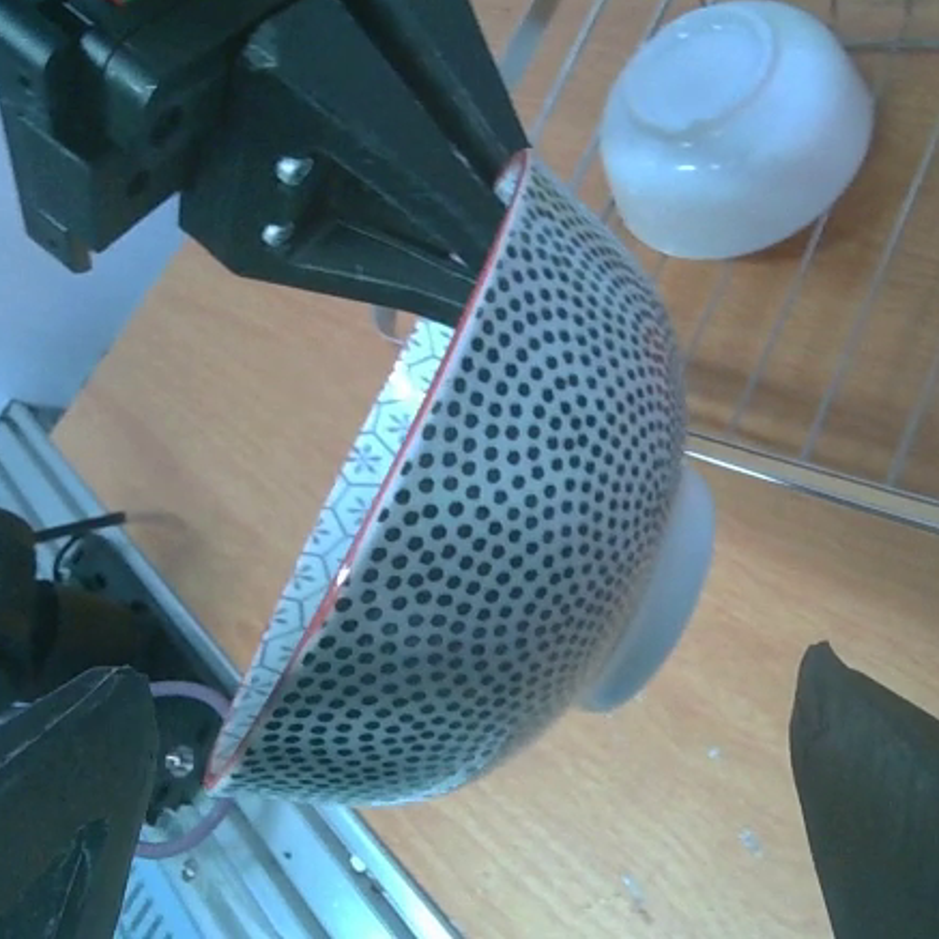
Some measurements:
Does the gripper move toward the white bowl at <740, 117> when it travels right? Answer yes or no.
Yes
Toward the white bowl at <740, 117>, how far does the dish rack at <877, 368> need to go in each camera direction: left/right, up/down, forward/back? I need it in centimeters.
5.7 to the left, 9.2 up and 1.2 back
